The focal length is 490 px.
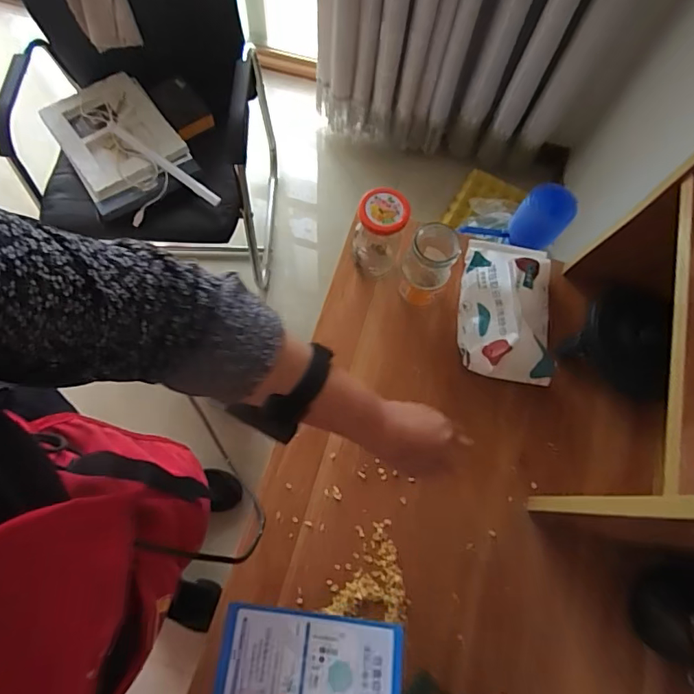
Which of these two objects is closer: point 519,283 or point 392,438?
point 392,438

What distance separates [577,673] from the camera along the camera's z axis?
1.794 ft

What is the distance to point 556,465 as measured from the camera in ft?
1.989

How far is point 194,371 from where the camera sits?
0.360 m

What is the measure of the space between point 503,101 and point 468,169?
10.56 inches

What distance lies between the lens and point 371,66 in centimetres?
149.6

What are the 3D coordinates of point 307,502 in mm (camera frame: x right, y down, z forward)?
(-47, 176, 580)

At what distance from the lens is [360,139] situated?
5.402 feet

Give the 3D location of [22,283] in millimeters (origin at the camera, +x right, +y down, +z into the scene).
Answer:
(-160, -32, 233)

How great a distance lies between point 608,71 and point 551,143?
10.88 inches

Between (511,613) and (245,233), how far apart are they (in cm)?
93.2

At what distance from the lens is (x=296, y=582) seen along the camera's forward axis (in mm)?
552

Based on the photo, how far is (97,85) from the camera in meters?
1.059

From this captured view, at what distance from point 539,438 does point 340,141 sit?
137.2cm

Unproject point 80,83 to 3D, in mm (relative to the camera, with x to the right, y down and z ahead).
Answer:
(-657, -651, 1131)

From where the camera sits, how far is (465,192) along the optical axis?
64.05 inches

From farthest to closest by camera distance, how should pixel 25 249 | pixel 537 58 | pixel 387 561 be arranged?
1. pixel 537 58
2. pixel 387 561
3. pixel 25 249

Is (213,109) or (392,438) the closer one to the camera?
(392,438)

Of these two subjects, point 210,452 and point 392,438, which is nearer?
point 392,438

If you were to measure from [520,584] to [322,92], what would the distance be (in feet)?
5.068

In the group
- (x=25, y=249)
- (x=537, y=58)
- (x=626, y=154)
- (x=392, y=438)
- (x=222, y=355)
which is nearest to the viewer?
(x=25, y=249)

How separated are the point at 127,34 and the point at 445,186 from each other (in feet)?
3.384

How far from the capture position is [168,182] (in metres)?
1.022
